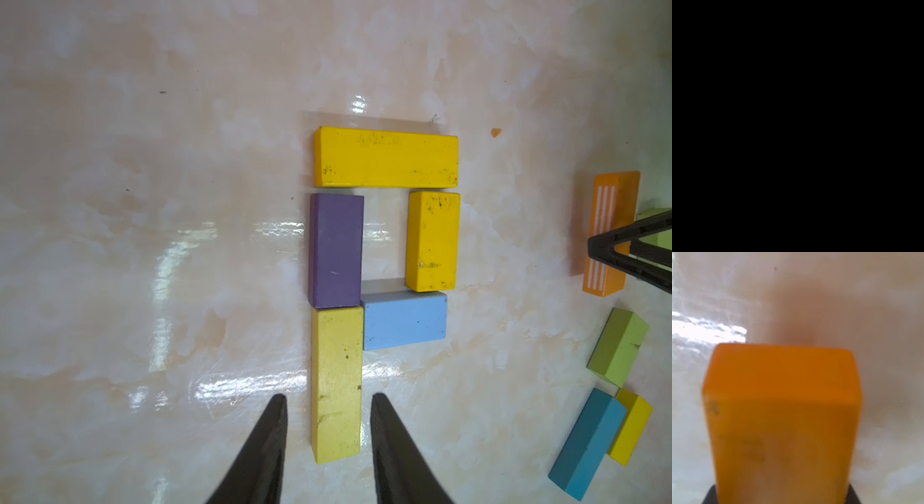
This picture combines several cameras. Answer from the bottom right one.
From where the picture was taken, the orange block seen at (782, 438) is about 3 inches away.
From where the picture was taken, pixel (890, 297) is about 3 inches away.
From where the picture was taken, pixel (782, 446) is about 3 inches away.
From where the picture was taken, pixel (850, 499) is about 4 inches away.
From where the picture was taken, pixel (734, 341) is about 4 inches away.
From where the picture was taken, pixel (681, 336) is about 4 inches away.
